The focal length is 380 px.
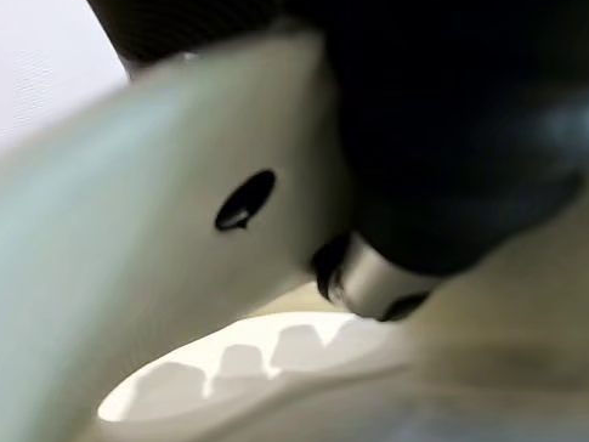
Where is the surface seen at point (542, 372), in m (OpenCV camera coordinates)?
(0.077, 0.047, 0.117)

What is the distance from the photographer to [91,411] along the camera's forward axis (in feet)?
0.252

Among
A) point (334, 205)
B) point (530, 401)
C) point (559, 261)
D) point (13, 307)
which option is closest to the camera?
point (13, 307)

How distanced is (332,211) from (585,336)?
0.295 feet

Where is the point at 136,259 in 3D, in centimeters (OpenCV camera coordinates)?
(-2.5, 0.6, 6.0)

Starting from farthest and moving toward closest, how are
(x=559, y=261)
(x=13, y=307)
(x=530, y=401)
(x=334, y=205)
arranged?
1. (x=530, y=401)
2. (x=559, y=261)
3. (x=334, y=205)
4. (x=13, y=307)

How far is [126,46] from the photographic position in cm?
7.7

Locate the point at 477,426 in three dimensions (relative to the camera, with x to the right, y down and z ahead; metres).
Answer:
(0.058, 0.065, 0.119)

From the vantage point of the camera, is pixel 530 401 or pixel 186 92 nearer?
pixel 186 92

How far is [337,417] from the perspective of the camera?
13.0 cm

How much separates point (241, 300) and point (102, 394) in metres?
0.033

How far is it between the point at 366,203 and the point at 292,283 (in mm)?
34

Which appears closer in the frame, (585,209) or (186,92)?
(186,92)

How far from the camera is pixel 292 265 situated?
82mm

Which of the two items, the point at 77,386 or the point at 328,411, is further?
the point at 328,411

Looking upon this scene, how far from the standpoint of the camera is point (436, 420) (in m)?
0.123

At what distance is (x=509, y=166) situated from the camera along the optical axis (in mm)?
48

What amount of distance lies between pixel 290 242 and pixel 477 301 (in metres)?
0.074

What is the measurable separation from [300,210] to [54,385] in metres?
0.050

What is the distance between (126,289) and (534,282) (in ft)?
0.336

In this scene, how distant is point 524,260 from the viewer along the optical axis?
0.336 feet

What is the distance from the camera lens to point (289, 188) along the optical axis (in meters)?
0.064

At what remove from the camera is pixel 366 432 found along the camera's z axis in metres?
0.123
